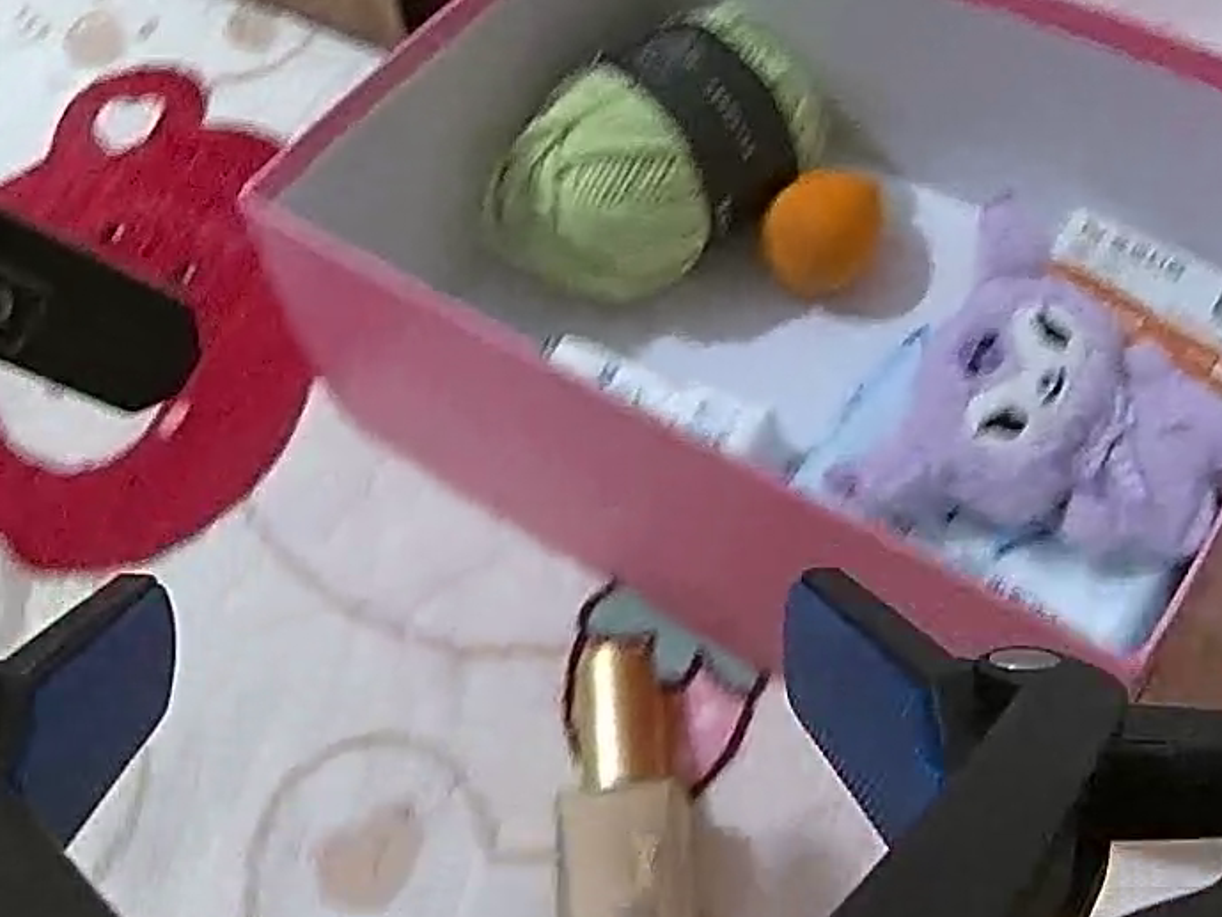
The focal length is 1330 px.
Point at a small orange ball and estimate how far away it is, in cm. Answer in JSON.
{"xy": [820, 229], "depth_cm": 43.6}
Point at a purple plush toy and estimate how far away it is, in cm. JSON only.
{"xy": [1041, 403], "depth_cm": 34.8}
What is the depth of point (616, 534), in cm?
37.4
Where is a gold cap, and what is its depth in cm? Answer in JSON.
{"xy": [632, 761], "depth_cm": 34.2}
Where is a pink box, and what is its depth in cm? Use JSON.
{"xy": [492, 421], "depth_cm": 37.3}
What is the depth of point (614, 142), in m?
0.431
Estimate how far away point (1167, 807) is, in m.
0.078
